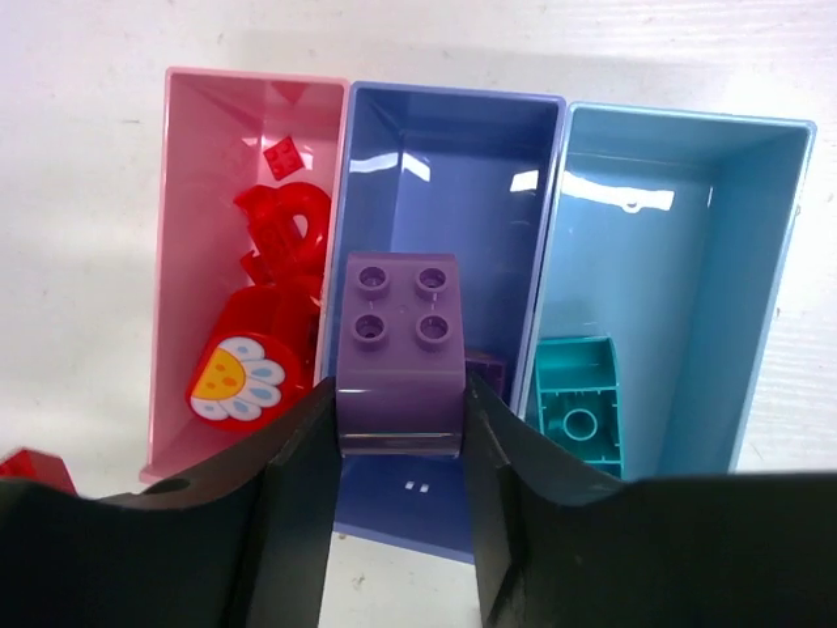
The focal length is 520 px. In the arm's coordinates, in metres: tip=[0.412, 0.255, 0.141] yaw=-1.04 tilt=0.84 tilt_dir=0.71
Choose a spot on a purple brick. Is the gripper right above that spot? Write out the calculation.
Purple brick: pixel (402, 347)
Spot straight below the gripper: (402, 384)
Offset right in the picture ~ 0.002 m
Offset up in the picture ~ 0.012 m
Picture right, in the arm's axes = (cos(yaw), sin(yaw)) = (cos(-1.04), sin(-1.04)) = (0.506, -0.862)
Picture up, in the arm's axes = (-sin(yaw), cos(yaw)) = (0.862, 0.506)
Move = offset right * picture right + offset up * picture up = 0.002 * (0.506, -0.862) + 0.012 * (0.862, 0.506) = (0.011, 0.004) m
New position = tip + move = (0.412, 0.255) + (0.011, 0.004) = (0.423, 0.259) m
Distance to move = sqrt(0.011**2 + 0.004**2) = 0.012 m
Lined up (within 0.02 m)? 0.012 < 0.02, so yes
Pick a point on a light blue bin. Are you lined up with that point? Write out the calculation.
Light blue bin: pixel (675, 208)
Spot straight below the gripper: (402, 384)
Offset right in the picture ~ 0.099 m
Offset up in the picture ~ 0.062 m
Picture right, in the arm's axes = (cos(yaw), sin(yaw)) = (cos(-1.04), sin(-1.04)) = (0.506, -0.862)
Picture up, in the arm's axes = (-sin(yaw), cos(yaw)) = (0.862, 0.506)
Move = offset right * picture right + offset up * picture up = 0.099 * (0.506, -0.862) + 0.062 * (0.862, 0.506) = (0.104, -0.054) m
New position = tip + move = (0.412, 0.255) + (0.104, -0.054) = (0.516, 0.201) m
Distance to move = sqrt(0.104**2 + (-0.054)**2) = 0.117 m
Lined up (within 0.02 m)? 0.117 >= 0.02, so no
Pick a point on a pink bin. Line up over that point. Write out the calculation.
Pink bin: pixel (225, 117)
Spot straight below the gripper: (402, 384)
Offset right in the picture ~ -0.095 m
Offset up in the picture ~ 0.105 m
Picture right, in the arm's axes = (cos(yaw), sin(yaw)) = (cos(-1.04), sin(-1.04)) = (0.506, -0.862)
Picture up, in the arm's axes = (-sin(yaw), cos(yaw)) = (0.862, 0.506)
Move = offset right * picture right + offset up * picture up = -0.095 * (0.506, -0.862) + 0.105 * (0.862, 0.506) = (0.042, 0.135) m
New position = tip + move = (0.412, 0.255) + (0.042, 0.135) = (0.454, 0.390) m
Distance to move = sqrt(0.042**2 + 0.135**2) = 0.141 m
Lined up already (within 0.02 m)? 0.141 >= 0.02, so no
